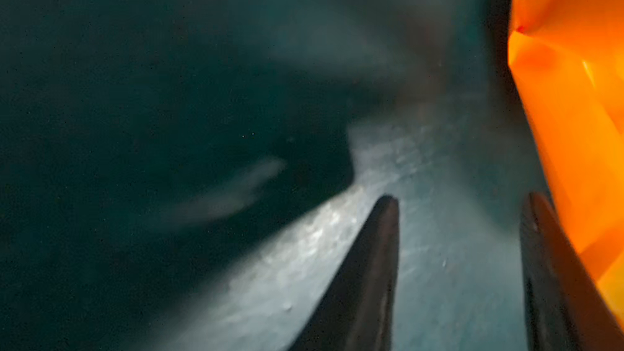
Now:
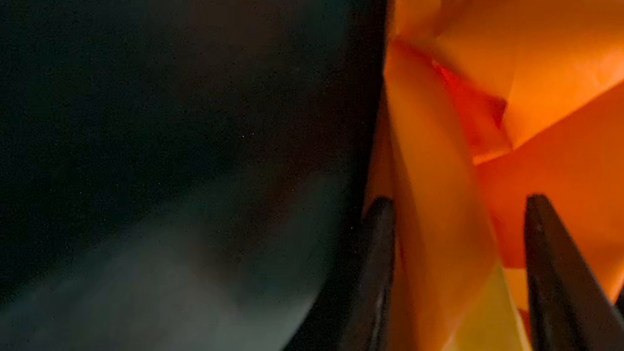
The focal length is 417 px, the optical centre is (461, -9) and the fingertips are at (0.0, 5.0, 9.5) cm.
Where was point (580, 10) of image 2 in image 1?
out of view
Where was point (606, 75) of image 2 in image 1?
out of view
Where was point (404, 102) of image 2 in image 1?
[536, 94]
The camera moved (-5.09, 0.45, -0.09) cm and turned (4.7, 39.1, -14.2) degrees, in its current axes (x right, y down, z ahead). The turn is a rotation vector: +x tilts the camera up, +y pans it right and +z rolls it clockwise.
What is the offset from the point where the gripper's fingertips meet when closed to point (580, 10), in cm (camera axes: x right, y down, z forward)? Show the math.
Match in image 1: out of view, so can't triangulate
Depth ≈ 9.7 cm
Right of the camera = (x - centre x) × depth / focal length = (580 - 461) × 9.7 / 417 = 2.8 cm
Down from the camera = (y - centre y) × depth / focal length = (10 - (-9)) × 9.7 / 417 = 0.4 cm
Offset = (right, down, depth) - fingertips = (2.8, 0.4, 9.7) - (0.0, 5.0, 9.5) = (2.8, -4.6, 0.2) cm
Between the fingers? no
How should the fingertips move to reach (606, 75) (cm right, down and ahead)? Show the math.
Match in image 1: out of view, so can't triangulate
Depth ≈ 9.7 cm
Right of the camera ≈ 3.4 cm
Down from the camera ≈ 1.8 cm
Offset = (right, down, depth) - fingertips = (3.4, 1.8, 9.7) - (0.0, 5.0, 9.5) = (3.4, -3.2, 0.2) cm
Between the fingers? no
